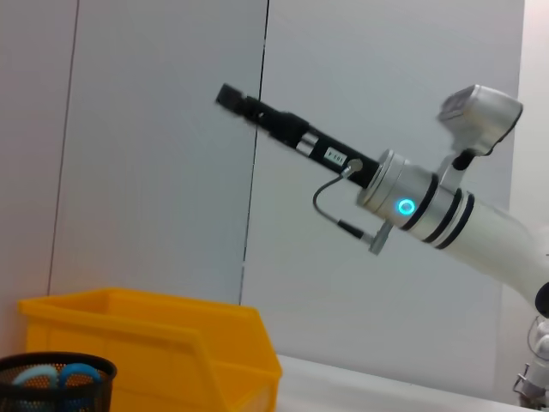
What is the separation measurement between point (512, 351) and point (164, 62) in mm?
2183

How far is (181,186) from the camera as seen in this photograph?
0.72 meters

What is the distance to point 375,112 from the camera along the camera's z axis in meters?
0.82

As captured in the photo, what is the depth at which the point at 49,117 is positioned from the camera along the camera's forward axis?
0.51m

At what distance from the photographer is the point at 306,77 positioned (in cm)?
86.9

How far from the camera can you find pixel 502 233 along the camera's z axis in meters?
0.48

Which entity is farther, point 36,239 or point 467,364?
point 467,364

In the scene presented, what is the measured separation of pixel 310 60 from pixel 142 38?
0.33 meters

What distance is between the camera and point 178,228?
72.1 centimetres

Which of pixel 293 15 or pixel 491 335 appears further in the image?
pixel 293 15

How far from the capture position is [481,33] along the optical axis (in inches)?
30.63

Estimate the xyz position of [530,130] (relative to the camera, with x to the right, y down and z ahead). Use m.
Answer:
(1.152, -0.341, 2.326)

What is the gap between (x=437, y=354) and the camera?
775 millimetres

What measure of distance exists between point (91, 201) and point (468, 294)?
53.7 cm

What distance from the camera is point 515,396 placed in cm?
208.6

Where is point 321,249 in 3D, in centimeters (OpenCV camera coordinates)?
(8.5, 6.7, 84.5)

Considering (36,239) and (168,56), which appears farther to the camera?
(168,56)

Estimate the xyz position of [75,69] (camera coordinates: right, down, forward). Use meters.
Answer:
(-0.196, -0.141, 0.537)

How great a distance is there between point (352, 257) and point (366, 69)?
301mm

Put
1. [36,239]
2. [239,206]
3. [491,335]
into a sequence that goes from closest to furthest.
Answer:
1. [36,239]
2. [491,335]
3. [239,206]

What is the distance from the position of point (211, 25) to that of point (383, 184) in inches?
16.12

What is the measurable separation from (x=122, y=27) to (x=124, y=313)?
1.057 feet

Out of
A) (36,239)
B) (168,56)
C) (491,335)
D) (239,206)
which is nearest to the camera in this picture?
(36,239)
